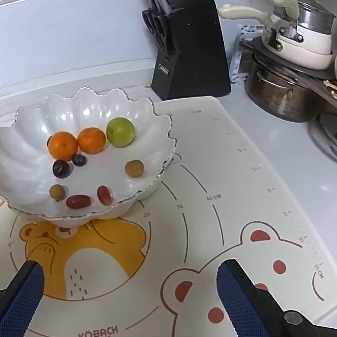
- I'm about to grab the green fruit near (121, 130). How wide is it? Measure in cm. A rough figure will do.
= 5
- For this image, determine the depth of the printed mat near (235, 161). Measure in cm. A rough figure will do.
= 43
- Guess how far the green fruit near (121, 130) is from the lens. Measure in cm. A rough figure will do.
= 42
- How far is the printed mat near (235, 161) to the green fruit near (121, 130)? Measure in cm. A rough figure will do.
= 20
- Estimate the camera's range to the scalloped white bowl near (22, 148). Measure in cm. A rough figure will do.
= 43
